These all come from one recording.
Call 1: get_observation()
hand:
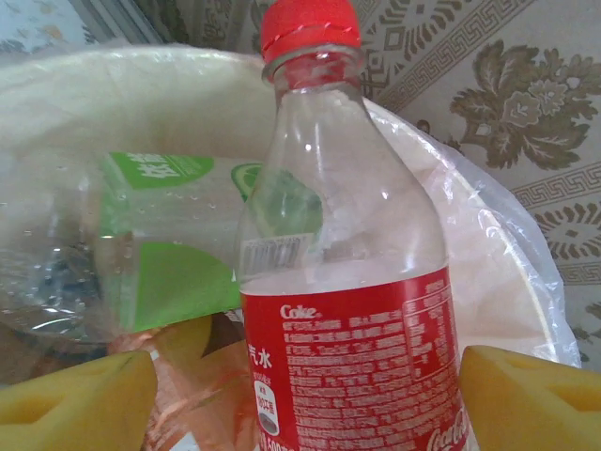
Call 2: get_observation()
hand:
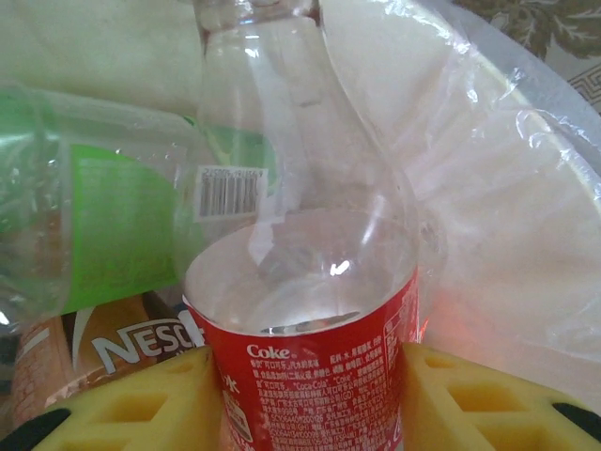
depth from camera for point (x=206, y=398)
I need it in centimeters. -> 7.2
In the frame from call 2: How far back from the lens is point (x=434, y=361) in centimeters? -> 8.0
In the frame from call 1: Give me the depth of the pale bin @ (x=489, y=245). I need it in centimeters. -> 15.5
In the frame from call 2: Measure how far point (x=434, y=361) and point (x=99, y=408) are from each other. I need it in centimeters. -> 6.7
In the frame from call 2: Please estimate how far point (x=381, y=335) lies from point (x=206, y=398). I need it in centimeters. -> 3.8
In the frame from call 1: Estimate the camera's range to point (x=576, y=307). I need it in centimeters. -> 21.7
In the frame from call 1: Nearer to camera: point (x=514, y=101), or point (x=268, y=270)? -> point (x=268, y=270)
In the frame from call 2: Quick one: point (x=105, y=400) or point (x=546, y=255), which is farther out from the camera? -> point (x=546, y=255)
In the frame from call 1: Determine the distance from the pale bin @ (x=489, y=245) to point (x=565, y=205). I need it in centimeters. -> 6.6
